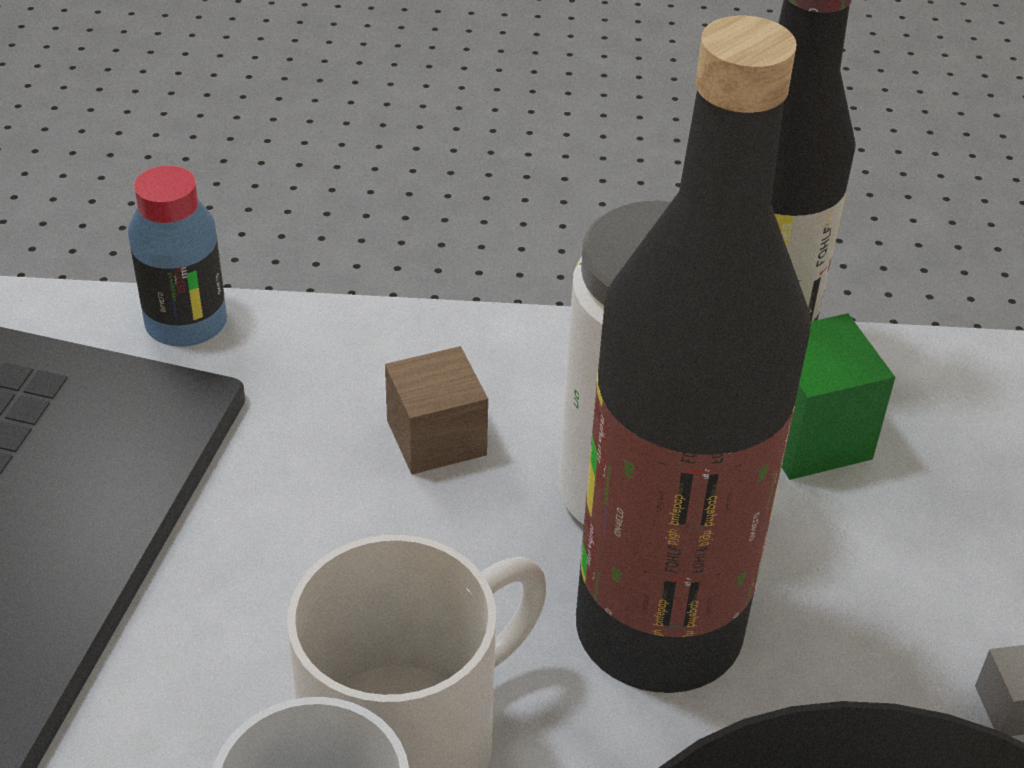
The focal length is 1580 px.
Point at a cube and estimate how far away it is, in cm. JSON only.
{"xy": [436, 409], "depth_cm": 74.7}
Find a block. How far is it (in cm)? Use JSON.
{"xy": [837, 400], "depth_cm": 74.4}
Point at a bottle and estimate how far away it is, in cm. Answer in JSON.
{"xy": [696, 388], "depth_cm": 55.6}
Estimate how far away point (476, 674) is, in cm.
58.9
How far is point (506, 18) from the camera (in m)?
2.48
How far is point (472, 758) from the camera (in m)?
0.63
